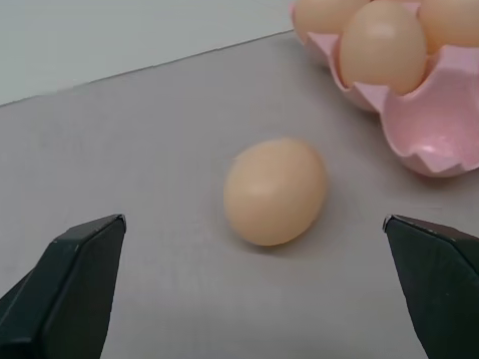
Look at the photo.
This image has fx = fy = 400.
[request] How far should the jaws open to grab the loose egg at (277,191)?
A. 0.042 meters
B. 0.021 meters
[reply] A
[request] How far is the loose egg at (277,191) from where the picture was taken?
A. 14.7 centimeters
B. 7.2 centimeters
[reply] A
